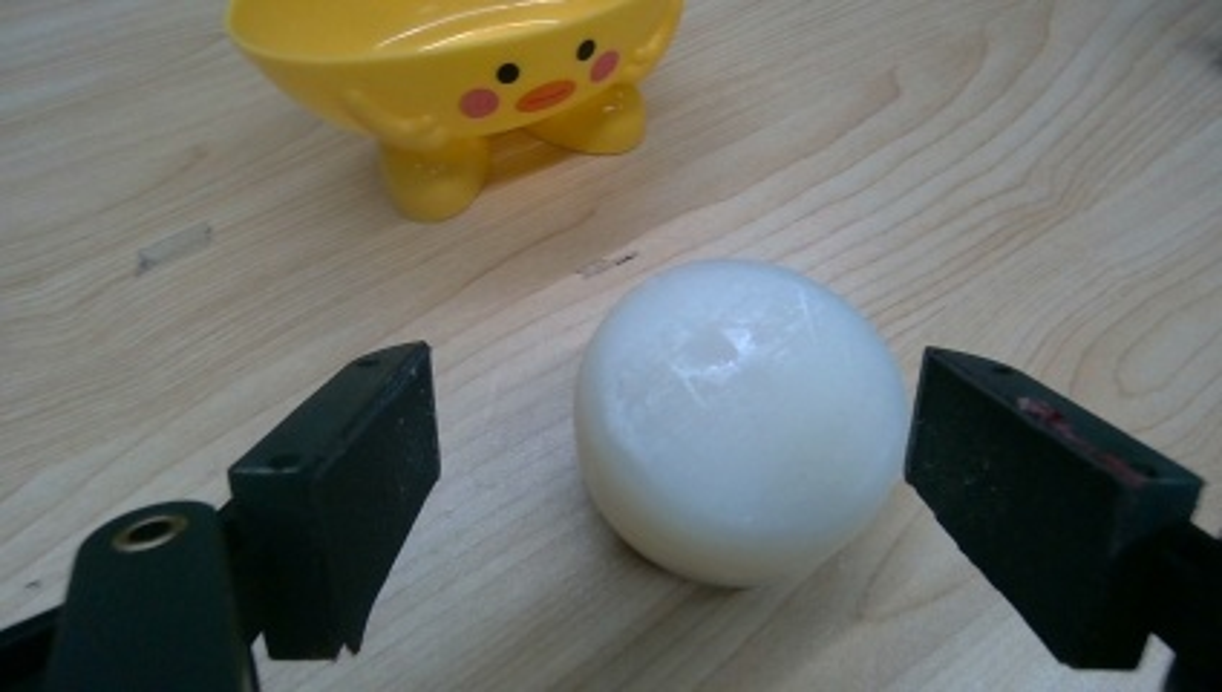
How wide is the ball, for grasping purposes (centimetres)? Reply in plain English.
It's about 6.2 cm across.
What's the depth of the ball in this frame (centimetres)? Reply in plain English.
It's 11.2 cm away.
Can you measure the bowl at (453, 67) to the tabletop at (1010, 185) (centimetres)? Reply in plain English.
Just about 17.6 cm.
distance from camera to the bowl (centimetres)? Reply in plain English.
Around 14.3 cm.
